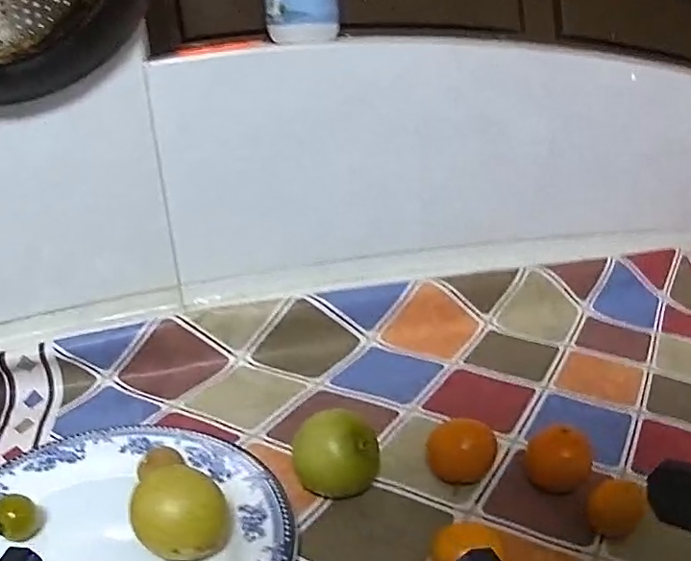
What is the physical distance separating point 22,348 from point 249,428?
202 millimetres

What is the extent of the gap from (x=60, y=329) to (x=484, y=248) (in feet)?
1.268

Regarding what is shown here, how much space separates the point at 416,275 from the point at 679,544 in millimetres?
316

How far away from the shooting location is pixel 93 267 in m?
0.450

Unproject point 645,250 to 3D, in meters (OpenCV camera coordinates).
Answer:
(0.332, -0.047, 0.596)

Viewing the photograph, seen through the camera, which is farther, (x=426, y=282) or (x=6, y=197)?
(x=426, y=282)

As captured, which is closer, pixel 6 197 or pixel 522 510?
pixel 522 510

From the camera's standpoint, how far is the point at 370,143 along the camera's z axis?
488mm

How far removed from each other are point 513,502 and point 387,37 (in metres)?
0.386

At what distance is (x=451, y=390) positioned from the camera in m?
0.425

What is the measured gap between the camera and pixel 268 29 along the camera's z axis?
462 millimetres

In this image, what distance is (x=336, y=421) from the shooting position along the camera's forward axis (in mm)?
315

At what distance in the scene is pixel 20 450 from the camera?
0.362 metres

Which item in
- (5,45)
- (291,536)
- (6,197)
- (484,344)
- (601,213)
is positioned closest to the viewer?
(291,536)

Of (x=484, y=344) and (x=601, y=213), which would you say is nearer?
(x=484, y=344)

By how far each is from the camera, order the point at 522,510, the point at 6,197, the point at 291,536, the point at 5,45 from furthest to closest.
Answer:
the point at 6,197, the point at 5,45, the point at 522,510, the point at 291,536

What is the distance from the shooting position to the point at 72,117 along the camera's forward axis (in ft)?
1.333

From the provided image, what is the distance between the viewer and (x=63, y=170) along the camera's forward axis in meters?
0.417

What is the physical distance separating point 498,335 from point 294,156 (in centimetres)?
23.0

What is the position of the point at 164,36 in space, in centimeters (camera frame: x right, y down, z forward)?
(-14.5, -21.9, 46.7)

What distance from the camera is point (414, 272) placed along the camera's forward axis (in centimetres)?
52.5

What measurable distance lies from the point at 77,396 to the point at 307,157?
26.9 cm

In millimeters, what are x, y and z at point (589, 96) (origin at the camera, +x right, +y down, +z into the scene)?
(244, -189, 535)
